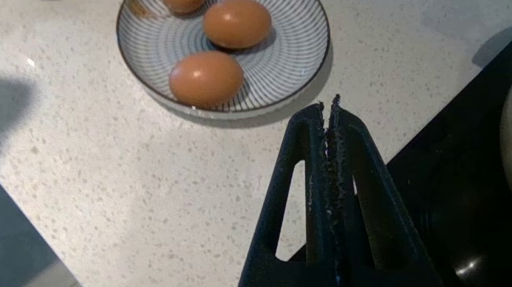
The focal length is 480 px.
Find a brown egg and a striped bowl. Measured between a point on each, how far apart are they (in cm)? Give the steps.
Brown egg: pixel (238, 23), depth: about 39.3 cm
Striped bowl: pixel (159, 35), depth: about 42.3 cm
Difference in the image plane: about 7.2 cm
Depth difference = 42.3 - 39.3 = 3.0 cm
Distance = sqrt(difference in the image plane^2 + depth difference^2) = sqrt(7.2^2 + 3.0^2) = 7.8 cm
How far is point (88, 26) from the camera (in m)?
0.43
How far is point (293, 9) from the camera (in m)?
0.44
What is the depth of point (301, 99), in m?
0.41
